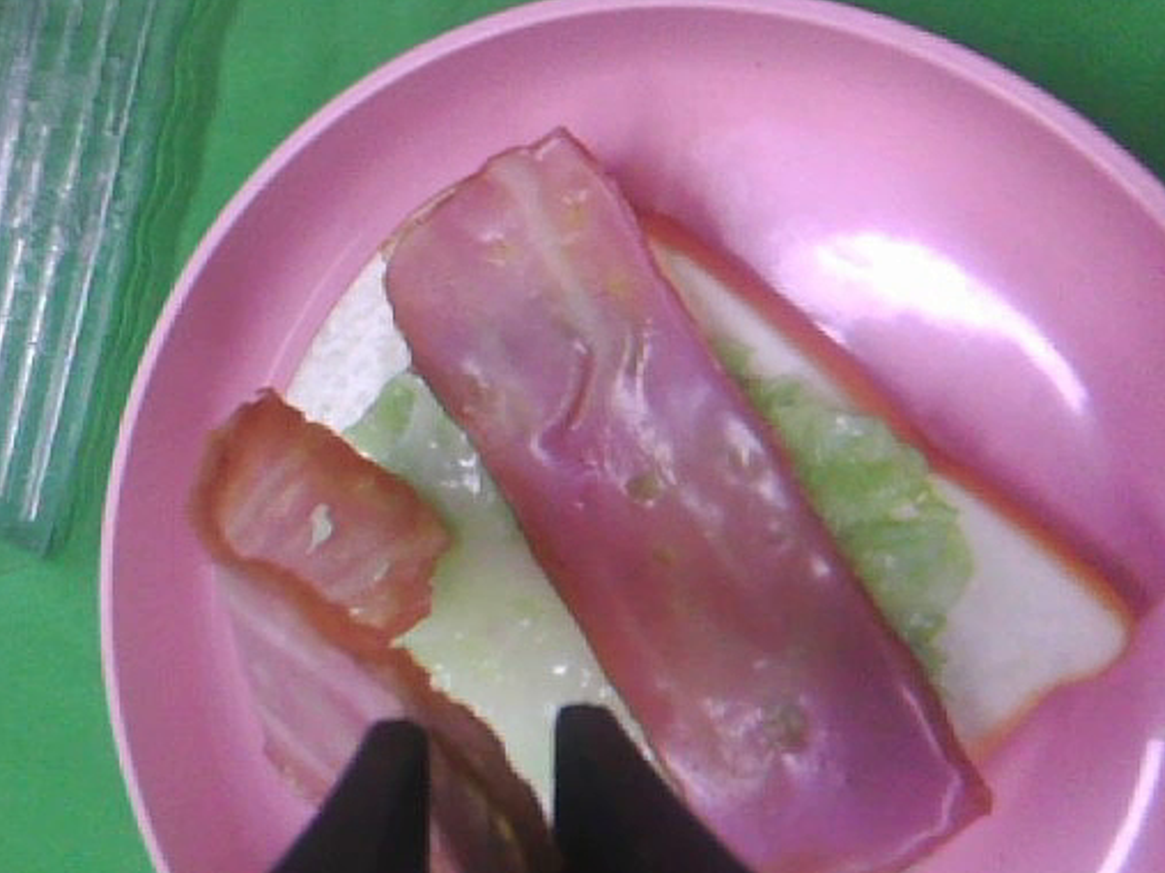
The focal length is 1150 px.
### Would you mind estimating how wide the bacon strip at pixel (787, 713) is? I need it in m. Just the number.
0.04

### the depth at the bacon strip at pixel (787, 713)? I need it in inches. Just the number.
7

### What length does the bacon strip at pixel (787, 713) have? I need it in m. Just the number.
0.13

